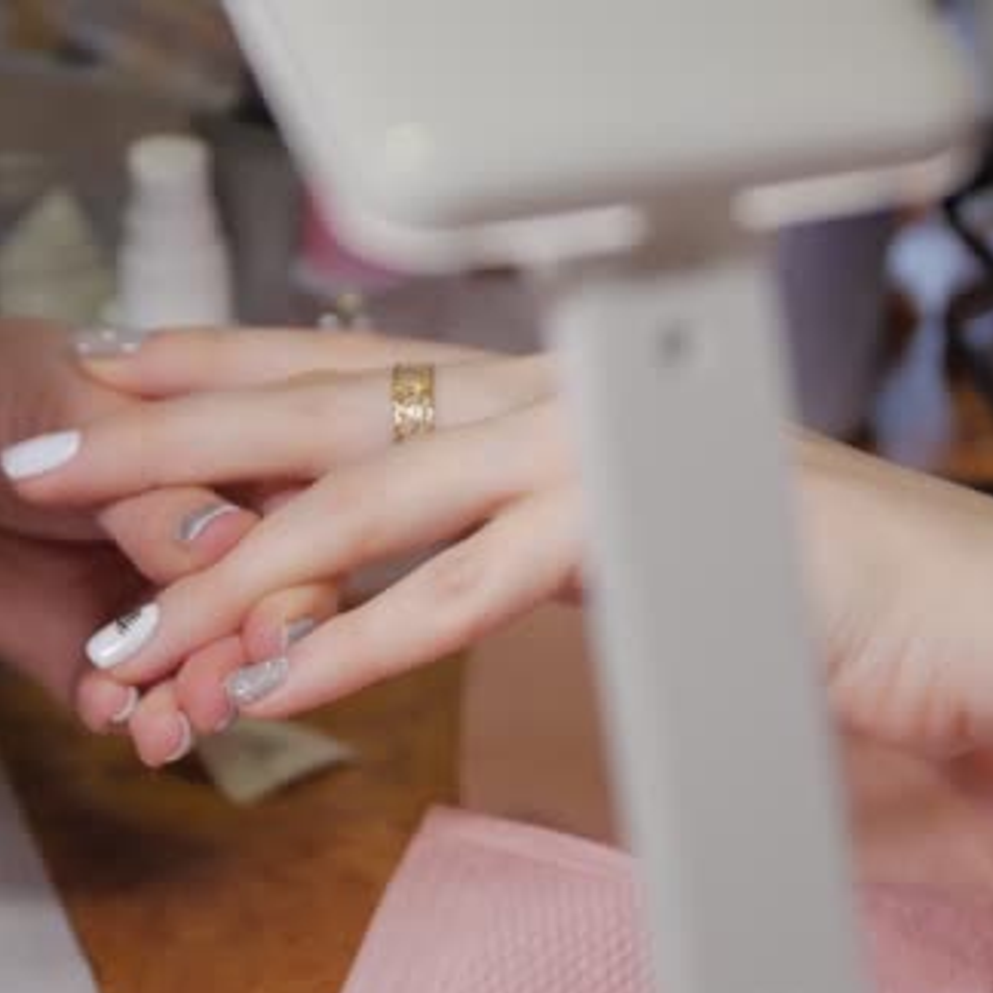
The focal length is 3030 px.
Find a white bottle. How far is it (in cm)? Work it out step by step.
Position in the image: (173, 240)
Edge pixels: (167, 136), (176, 326)
Apparent span = sqrt((176 - 167)^2 + (326 - 136)^2) = 190 px
Physical span: about 5.2 cm
Distance from the camera = focal length * physical span / apparent span = 3030 * 5.2 / 190 = 82.9 cm
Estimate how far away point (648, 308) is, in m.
0.439
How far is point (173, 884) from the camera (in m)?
0.702
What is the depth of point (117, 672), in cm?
66.4
